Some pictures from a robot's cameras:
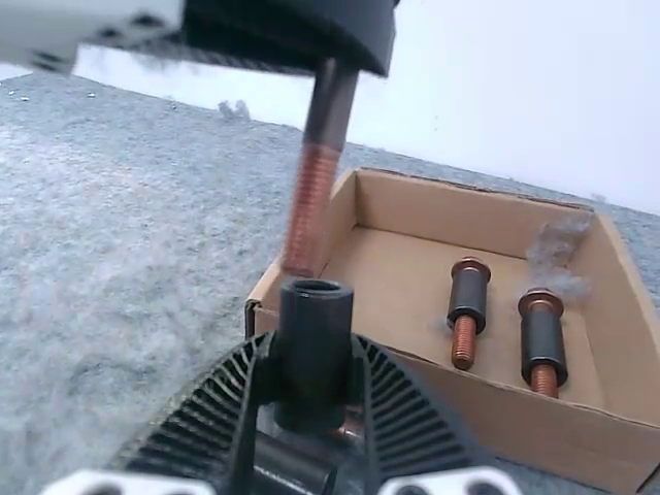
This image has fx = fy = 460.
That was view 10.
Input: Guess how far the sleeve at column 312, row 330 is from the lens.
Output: 4.3in
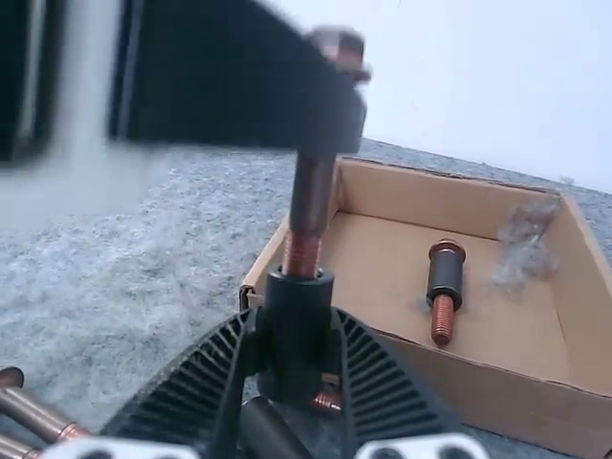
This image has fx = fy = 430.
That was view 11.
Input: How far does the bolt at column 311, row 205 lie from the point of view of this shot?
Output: 4.2in
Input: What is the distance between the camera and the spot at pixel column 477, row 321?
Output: 9.1in
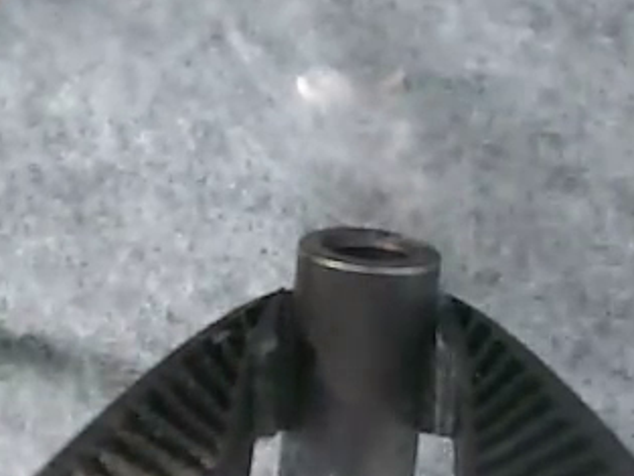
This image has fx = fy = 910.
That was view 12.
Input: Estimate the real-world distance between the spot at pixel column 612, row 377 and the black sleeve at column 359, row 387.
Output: 1.6in
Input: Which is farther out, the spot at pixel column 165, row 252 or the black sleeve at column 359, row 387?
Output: The spot at pixel column 165, row 252
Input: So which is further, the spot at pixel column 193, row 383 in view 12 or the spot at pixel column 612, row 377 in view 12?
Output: The spot at pixel column 612, row 377 in view 12
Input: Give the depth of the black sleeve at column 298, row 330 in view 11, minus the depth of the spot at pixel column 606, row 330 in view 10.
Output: -4.4in
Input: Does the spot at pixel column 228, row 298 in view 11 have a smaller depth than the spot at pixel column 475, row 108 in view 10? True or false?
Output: True
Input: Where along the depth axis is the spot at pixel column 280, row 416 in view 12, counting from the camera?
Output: 4.6in
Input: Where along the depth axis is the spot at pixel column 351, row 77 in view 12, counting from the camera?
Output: 5.1in
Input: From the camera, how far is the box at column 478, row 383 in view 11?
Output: 6.2in
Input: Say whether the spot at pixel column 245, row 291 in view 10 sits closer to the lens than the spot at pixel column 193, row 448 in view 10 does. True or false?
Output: False
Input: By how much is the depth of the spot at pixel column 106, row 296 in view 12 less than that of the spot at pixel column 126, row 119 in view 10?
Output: 13.9in
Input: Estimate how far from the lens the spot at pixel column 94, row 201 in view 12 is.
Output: 5.4in
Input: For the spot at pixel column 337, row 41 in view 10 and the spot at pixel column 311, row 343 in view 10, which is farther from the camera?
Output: The spot at pixel column 311, row 343 in view 10
